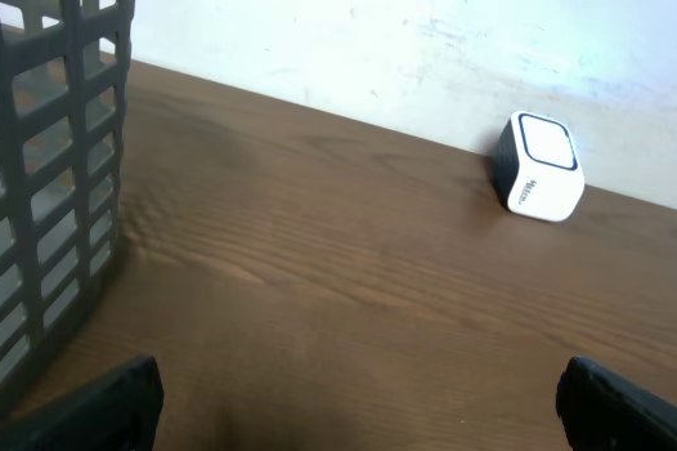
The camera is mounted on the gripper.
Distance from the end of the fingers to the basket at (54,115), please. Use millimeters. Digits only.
139

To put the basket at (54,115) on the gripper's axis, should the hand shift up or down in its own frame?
up

